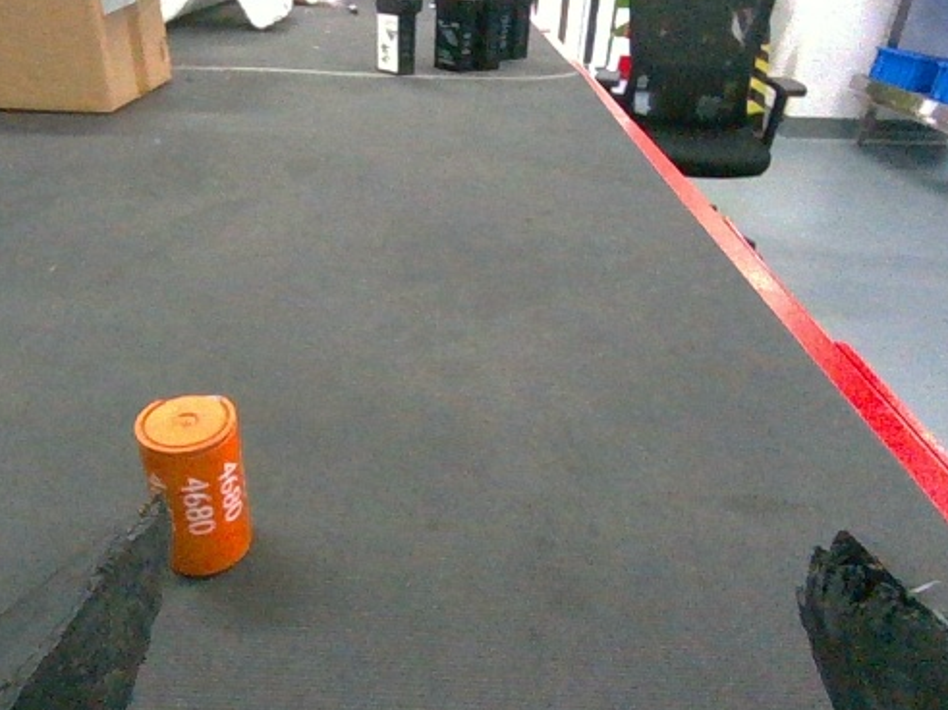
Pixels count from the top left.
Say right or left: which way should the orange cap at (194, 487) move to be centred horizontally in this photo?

Right

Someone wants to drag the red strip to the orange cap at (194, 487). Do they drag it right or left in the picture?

Left

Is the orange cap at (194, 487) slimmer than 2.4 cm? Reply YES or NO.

NO

